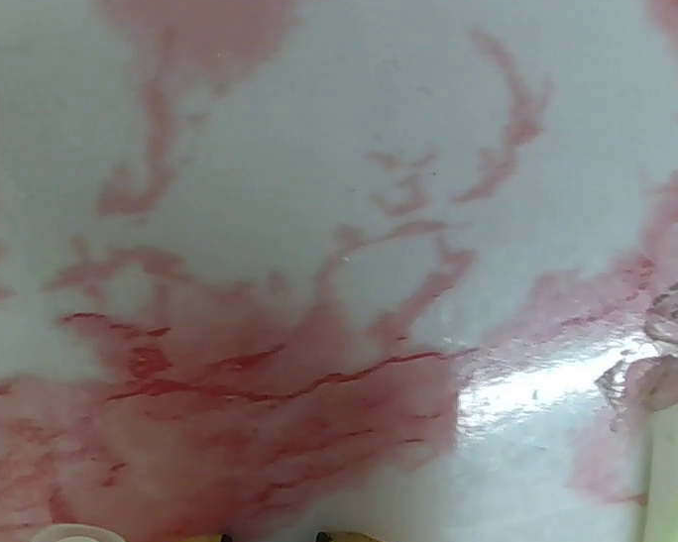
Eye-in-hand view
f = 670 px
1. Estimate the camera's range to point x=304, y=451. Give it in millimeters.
87 millimeters
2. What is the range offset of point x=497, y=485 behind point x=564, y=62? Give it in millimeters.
21 millimeters
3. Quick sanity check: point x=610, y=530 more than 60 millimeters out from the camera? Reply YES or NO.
YES
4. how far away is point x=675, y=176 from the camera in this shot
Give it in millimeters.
78 millimeters
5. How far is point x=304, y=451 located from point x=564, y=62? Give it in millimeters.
58 millimeters
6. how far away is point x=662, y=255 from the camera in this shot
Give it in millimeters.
81 millimeters
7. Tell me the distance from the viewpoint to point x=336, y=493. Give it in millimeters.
90 millimeters
